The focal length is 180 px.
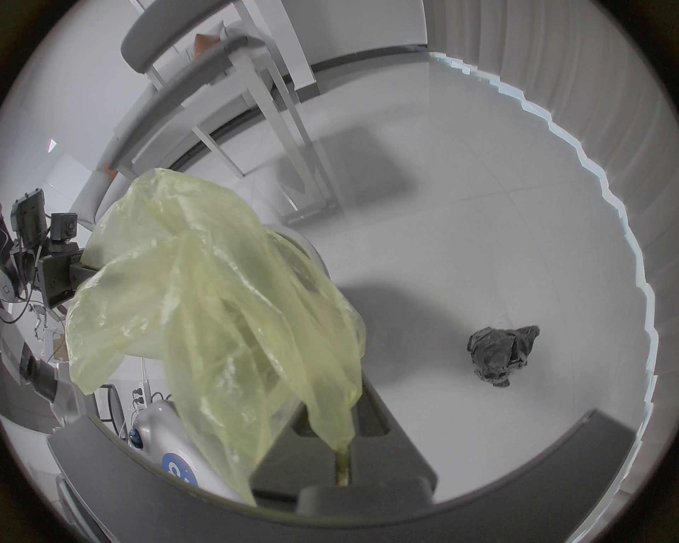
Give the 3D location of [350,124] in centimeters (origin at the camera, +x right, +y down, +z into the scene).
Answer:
(4.7, -61.0, 63.2)

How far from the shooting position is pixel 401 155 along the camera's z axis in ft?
1.653

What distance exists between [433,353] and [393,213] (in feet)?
1.110

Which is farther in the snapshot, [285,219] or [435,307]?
[285,219]

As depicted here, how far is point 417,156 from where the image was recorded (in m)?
0.486

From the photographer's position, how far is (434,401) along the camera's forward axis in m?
0.290

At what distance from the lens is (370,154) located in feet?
1.766

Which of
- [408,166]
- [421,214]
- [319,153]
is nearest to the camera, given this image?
[421,214]

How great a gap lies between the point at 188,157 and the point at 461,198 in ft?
6.316

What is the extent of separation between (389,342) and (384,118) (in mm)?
809

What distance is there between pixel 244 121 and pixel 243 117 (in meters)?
0.052

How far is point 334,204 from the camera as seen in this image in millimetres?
503

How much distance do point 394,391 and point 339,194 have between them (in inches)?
20.24

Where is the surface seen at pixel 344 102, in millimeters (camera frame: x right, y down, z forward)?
(29, -860, 725)

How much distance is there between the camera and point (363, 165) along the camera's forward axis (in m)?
0.528

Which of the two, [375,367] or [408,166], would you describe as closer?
[375,367]

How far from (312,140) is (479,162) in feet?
2.056

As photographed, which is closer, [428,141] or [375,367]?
[375,367]

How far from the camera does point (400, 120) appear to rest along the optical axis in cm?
57.2

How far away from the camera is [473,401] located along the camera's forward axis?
0.267m

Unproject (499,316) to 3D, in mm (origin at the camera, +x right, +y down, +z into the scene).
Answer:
(338, 94, 303)

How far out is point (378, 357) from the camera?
0.350 metres

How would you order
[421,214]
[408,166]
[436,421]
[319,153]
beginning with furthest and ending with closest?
[319,153], [408,166], [421,214], [436,421]
